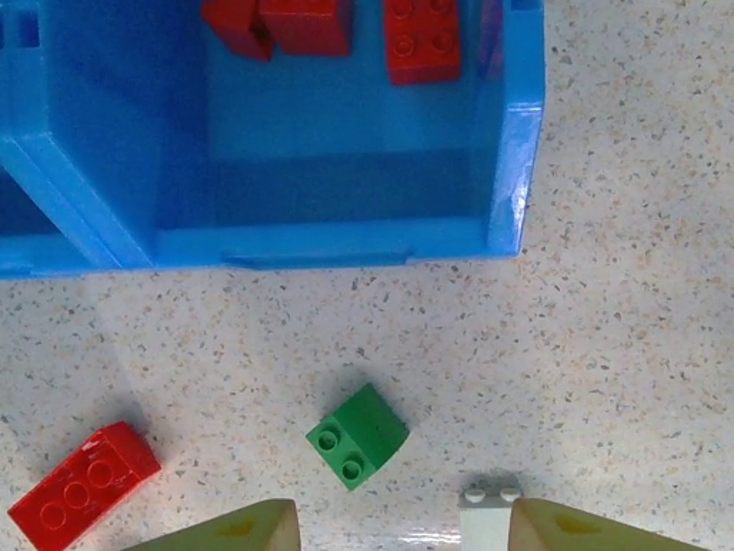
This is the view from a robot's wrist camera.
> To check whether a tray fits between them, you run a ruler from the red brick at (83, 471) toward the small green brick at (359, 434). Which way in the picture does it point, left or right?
right
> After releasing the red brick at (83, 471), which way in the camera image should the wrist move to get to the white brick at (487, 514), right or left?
right
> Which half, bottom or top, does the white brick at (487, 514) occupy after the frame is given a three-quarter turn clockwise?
top
